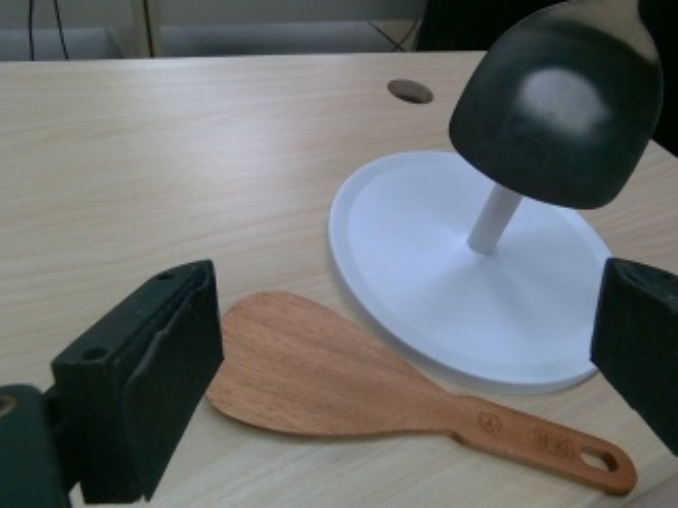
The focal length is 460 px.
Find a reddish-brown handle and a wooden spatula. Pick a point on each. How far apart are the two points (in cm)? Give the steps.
Reddish-brown handle: pixel (492, 428), depth ≈ 22.2 cm
Wooden spatula: pixel (310, 379), depth ≈ 22.3 cm
Offset in the image plane ≈ 9.2 cm
Depth offset = 22.3 - 22.2 = 0.1 cm
Total distance = √(offset in the image plane² + depth offset²) = √(9.2² + 0.1²) = 9.2 cm
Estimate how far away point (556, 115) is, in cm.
18.8
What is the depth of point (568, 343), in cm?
26.6
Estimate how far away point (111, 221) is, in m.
0.273
